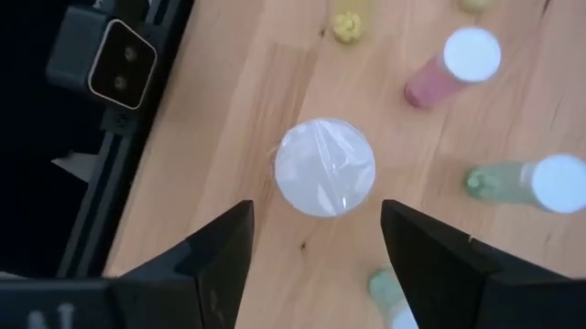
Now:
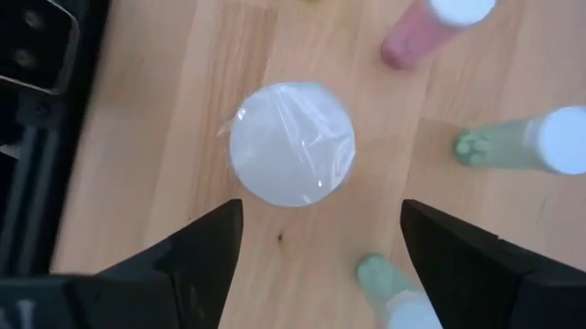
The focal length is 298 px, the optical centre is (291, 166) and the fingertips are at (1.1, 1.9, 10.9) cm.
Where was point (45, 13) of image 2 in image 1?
[138, 48]
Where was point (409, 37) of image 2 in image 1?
[427, 85]
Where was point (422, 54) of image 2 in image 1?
[439, 98]
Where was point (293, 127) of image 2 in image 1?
[326, 153]
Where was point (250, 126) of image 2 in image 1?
[294, 150]
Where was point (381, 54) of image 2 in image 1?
[404, 93]
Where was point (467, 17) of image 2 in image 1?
[474, 75]
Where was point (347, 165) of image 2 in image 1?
[368, 188]
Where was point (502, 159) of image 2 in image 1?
[504, 194]
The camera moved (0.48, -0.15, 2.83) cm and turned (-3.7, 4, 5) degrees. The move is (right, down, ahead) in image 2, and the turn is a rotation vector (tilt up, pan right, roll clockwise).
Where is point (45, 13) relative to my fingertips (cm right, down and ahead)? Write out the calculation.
Match in image 1: (138, 48)
Lens distortion: small
Corrected for the turn = (138, 48) rotated by (3.7, -4, -5) degrees = (94, 36)
Shift in x = 94 - 45 = 49 px
Pixels from centre = 94 - 291 = -197 px
Depth = (focal length * move right - pixels from centre * move ahead) / shift = (298 * 0.48 - (-197) * 2.83) / 49 = (143.04 - (-557.51)) / 49 = 700.55 / 49 = 14.3 cm
Right of the camera ~ -12.0 cm
Down from the camera ~ -7.5 cm
From the fingertips = (right, down, depth) - fingertips = (-12.0, -7.5, 14.3) - (1.1, 1.9, 10.9) = (-13.1, -9.4, 3.4) cm
Between the fingers? no
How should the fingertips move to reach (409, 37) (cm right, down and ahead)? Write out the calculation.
Match in image 1: (427, 85)
Lens distortion: small
Corrected for the turn = (427, 85) rotated by (3.7, -4, -5) degrees = (397, 56)
Shift in y = 56 - 37 = 19 px
Pixels from centre = 56 - 166 = -110 px
Depth = (focal length * move down - pixels from centre * move ahead) / shift = (298 * (-0.15) - (-110) * 2.83) / 19 = (-44.7 - (-311.3)) / 19 = 266.6 / 19 = 14.0 cm
Right of the camera = (x - centre x) * depth / focal length = (409 - 291) * 14.0 / 298 = 5.5 cm
Down from the camera = (y - centre y) * depth / focal length = (37 - 166) * 14.0 / 298 = -6.1 cm
From the fingertips = (right, down, depth) - fingertips = (5.5, -6.1, 14.0) - (1.1, 1.9, 10.9) = (4.4, -8.0, 3.1) cm
Between the fingers? no
